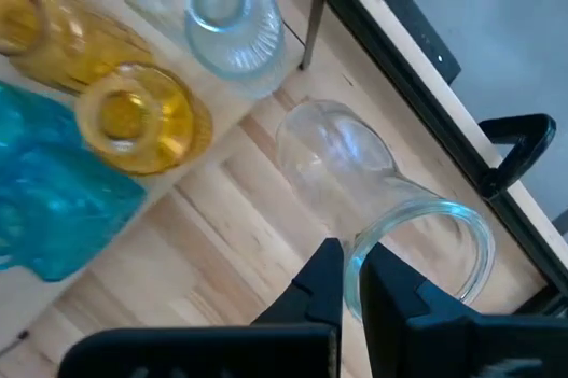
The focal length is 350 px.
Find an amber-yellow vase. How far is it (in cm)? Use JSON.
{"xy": [142, 116], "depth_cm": 20.0}
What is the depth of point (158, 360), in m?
0.035
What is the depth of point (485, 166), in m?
0.348
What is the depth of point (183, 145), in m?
0.220
